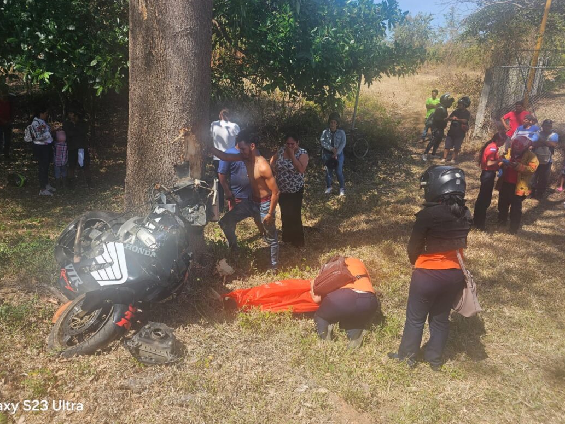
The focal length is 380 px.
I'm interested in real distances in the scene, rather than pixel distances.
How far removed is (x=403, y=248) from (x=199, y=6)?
4.32m

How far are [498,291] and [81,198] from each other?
282 inches

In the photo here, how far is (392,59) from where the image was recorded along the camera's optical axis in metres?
7.76

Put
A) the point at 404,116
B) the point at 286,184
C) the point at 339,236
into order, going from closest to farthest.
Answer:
the point at 286,184 → the point at 339,236 → the point at 404,116

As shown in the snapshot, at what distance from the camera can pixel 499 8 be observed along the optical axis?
13.4 m

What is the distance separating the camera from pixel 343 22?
6783mm

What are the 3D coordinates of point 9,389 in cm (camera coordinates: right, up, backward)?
(-197, -128, -273)

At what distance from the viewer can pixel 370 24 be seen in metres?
7.01

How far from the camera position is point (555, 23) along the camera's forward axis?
13328 millimetres

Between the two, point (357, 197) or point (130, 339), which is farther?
point (357, 197)

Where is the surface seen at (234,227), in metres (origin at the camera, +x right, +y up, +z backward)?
(-0.66, -0.21, -5.18)

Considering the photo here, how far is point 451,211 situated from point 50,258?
14.1ft

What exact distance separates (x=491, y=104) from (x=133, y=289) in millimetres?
11480

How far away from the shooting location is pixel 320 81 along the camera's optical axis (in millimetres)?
7180

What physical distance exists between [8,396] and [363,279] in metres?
3.12

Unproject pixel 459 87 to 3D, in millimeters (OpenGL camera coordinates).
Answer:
(6890, 4859, -14926)

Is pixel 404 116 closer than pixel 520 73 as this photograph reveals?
No

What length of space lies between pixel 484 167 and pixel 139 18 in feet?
17.5

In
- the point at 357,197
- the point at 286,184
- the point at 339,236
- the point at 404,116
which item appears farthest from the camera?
the point at 404,116

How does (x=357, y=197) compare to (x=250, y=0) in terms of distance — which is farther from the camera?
(x=357, y=197)

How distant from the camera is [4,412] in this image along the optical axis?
102 inches

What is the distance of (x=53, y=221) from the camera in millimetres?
6044

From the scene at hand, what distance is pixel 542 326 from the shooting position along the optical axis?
14.0ft
